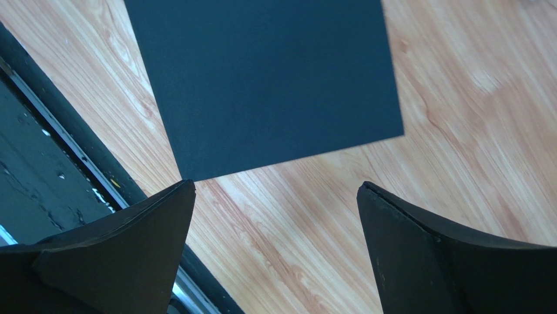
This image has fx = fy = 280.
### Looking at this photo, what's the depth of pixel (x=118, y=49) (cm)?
24.4 cm.

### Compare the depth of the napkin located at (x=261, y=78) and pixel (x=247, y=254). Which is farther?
Pixel (x=247, y=254).

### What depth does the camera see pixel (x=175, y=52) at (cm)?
23.7 cm.

